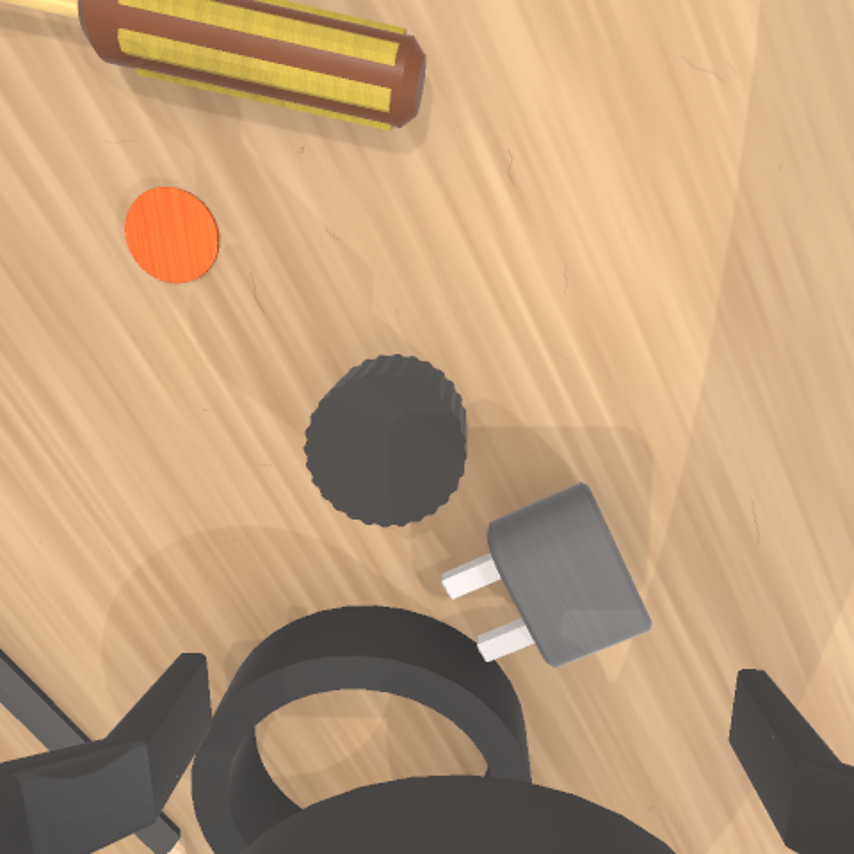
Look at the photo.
What's the left-right separation from the fingertips to the screwdriver @ (260, 52) in mm? A rough figure will do. Answer in a sentence.
Measured sideways from the fingers, the position of the screwdriver @ (260, 52) is 44 millimetres left.
Quick one: lateral offset from the jaws to the cap @ (388, 442) in mm? A rough figure will do. Answer in a sentence.
Centering the tool tip on the cap @ (388, 442) calls for a sideways translation of 19 millimetres left.
Estimate how far the point at (717, 116) sits to the left or right of the gripper tips. [mm] A rough figure will do. Answer in a sentence.
The side-to-side move that centers the gripper on the point at (717, 116) is 58 millimetres right.
Gripper-to-charger @ (555, 580) alignment offset, please. [mm] A rough figure will do. Answer in a sentence.
To point right at the charger @ (555, 580), I need to shift 21 millimetres right and 6 millimetres up.
